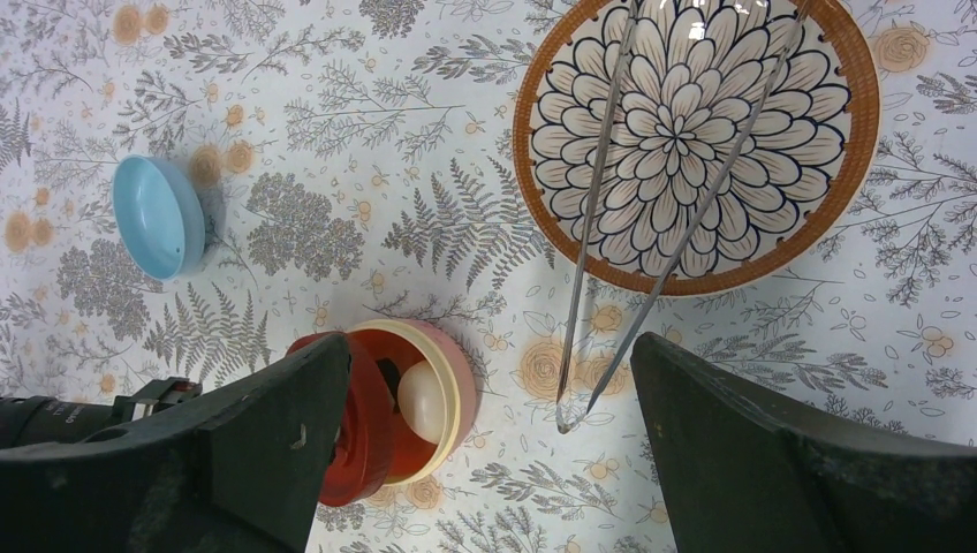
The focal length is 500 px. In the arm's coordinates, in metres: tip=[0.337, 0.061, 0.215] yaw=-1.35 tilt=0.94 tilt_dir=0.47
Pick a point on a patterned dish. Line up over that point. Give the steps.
Patterned dish: at (710, 45)
Where the gripper would land: (591, 315)
Gap right in the image ~ 0.079 m
Gap up in the image ~ 0.173 m
Image right, in the arm's axes = (cos(yaw), sin(yaw)) = (cos(-1.35), sin(-1.35)) = (0.219, -0.976)
Image up, in the arm's axes = (-sin(yaw), cos(yaw)) = (0.976, 0.219)
Move = gap right * image right + gap up * image up = 0.079 * (0.219, -0.976) + 0.173 * (0.976, 0.219) = (0.186, -0.039) m
New position = tip + move = (0.337, 0.061) + (0.186, -0.039) = (0.523, 0.022) m
Distance to move = sqrt(0.186**2 + (-0.039)**2) = 0.190 m
Lined up before moving (within 0.02 m)? 0.190 >= 0.02, so no
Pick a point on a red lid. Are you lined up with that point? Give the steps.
Red lid: at (357, 471)
Where the gripper would land: (591, 315)
Gap right in the image ~ -0.124 m
Gap up in the image ~ -0.090 m
Image right, in the arm's axes = (cos(yaw), sin(yaw)) = (cos(-1.35), sin(-1.35)) = (0.219, -0.976)
Image up, in the arm's axes = (-sin(yaw), cos(yaw)) = (0.976, 0.219)
Move = gap right * image right + gap up * image up = -0.124 * (0.219, -0.976) + (-0.090) * (0.976, 0.219) = (-0.115, 0.101) m
New position = tip + move = (0.337, 0.061) + (-0.115, 0.101) = (0.222, 0.162) m
Distance to move = sqrt((-0.115)**2 + 0.101**2) = 0.153 m
Lined up (within 0.02 m)? 0.153 >= 0.02, so no
